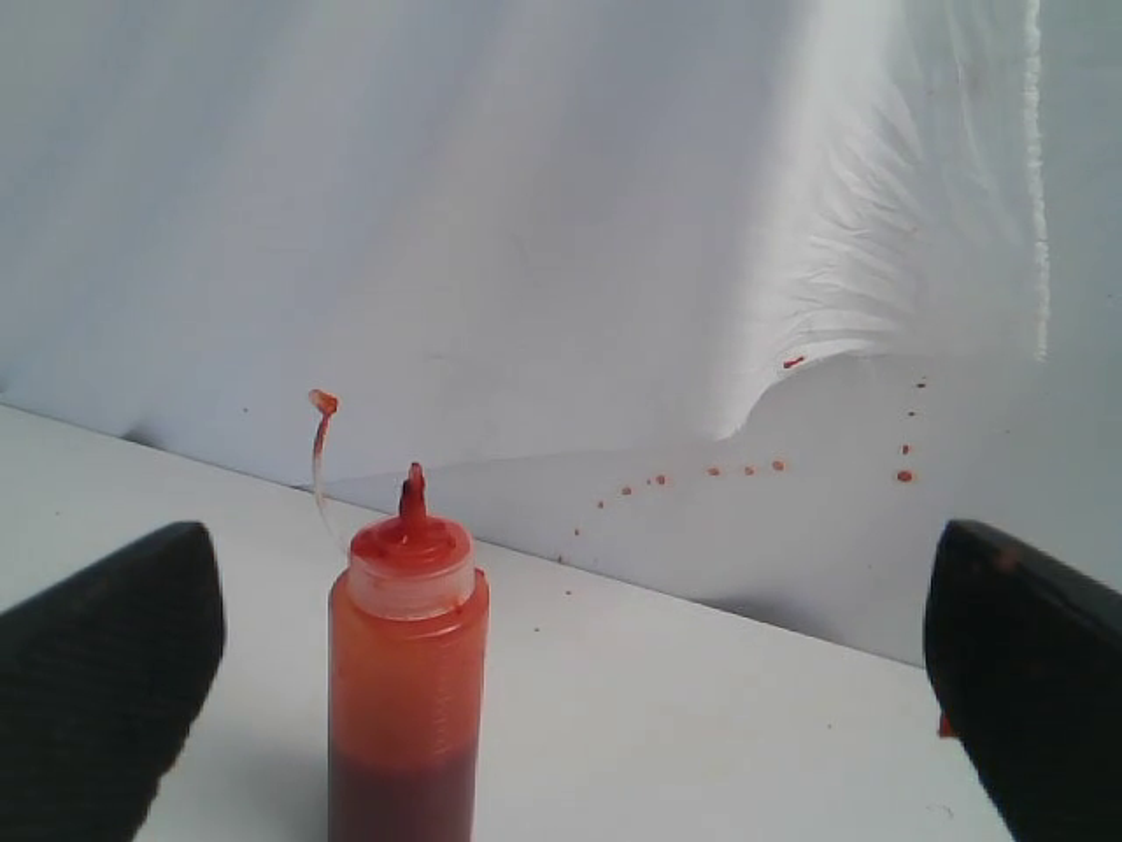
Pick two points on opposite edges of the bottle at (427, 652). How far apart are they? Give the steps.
Physical size ≈ 6.7 cm
Opposite edges: (330, 652), (484, 652)
Size in pixels = 484 − 330 = 154 px
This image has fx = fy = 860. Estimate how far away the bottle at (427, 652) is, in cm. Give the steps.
Distance from the camera = focal length × physical size ÷ size in pixels = 860 × 6.7 ÷ 154 = 37.4 cm
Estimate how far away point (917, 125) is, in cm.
48.1
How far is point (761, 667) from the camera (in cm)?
60.0
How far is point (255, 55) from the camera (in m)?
0.61
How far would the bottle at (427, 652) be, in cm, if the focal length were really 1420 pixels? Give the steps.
Distance from the camera = focal length × physical size ÷ size in pixels = 1420 × 6.7 ÷ 154 = 61.8 cm
